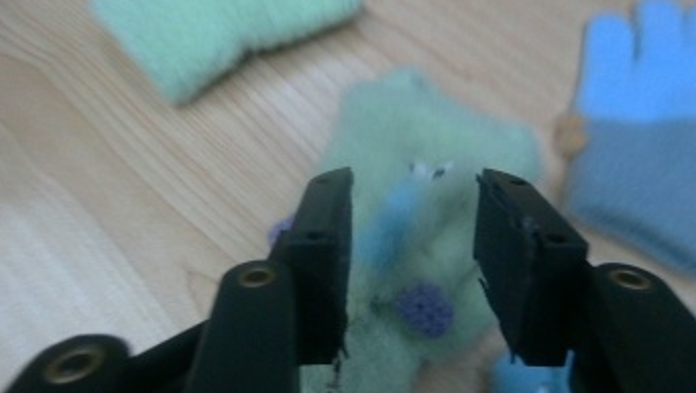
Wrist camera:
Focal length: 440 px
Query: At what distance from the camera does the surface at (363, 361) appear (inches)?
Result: 4.3 inches
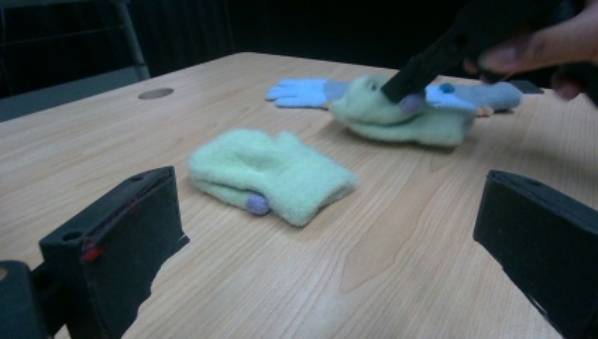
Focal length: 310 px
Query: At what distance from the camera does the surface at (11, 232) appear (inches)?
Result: 8.0 inches
